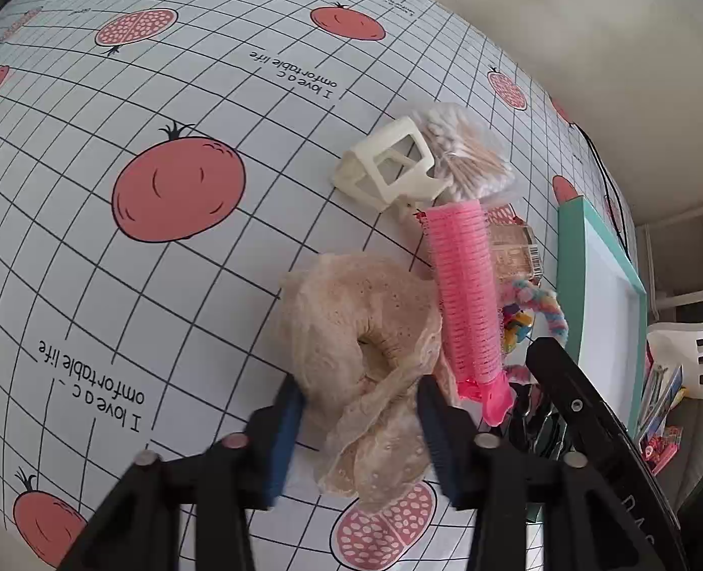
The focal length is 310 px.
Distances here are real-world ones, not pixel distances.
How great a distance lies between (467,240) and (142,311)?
0.151 meters

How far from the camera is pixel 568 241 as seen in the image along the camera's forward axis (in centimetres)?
22.7

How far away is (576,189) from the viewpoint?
0.287 metres

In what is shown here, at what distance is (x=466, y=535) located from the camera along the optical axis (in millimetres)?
156

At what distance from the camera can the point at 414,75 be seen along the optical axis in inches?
8.36

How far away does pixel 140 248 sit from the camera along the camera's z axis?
0.127 meters

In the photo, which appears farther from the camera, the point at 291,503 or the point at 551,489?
the point at 291,503

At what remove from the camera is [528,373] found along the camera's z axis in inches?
5.10

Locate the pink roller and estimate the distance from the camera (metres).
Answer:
(464, 299), 0.125 metres

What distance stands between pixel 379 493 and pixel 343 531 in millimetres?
52

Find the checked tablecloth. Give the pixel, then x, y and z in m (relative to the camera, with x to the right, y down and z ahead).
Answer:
(157, 83), at (-0.127, -0.135, 0.142)

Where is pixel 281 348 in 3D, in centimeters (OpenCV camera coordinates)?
(-3.3, 3.0, 14.3)

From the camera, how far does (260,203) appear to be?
0.492ft

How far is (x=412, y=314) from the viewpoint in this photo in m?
0.131

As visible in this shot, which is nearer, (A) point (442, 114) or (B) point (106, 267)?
(B) point (106, 267)

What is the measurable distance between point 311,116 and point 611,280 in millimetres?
369

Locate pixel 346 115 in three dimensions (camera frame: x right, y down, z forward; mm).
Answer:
(-4, -111, 180)

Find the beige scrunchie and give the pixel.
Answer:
(364, 339)

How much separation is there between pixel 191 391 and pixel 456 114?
221 millimetres
